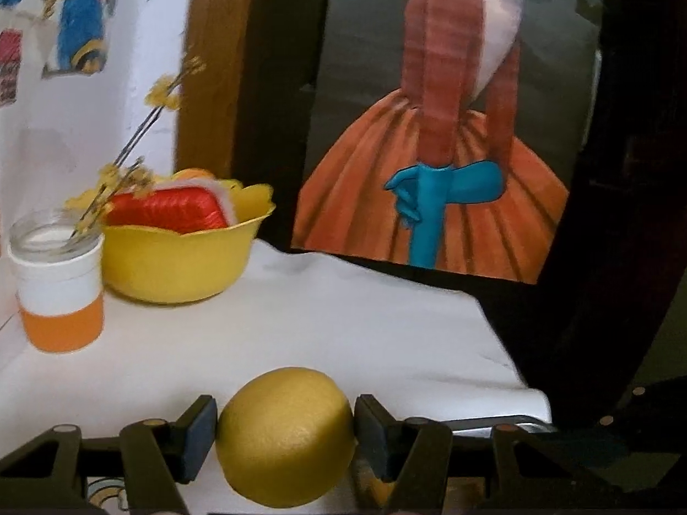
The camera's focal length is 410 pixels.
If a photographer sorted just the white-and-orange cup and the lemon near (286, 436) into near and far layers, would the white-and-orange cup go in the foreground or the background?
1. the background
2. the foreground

1

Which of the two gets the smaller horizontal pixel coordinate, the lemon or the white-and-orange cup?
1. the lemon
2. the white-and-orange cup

2

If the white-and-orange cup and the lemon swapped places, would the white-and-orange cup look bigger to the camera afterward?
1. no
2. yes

2

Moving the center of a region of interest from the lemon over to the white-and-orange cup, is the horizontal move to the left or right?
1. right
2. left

2

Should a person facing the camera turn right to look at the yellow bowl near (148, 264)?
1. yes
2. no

1

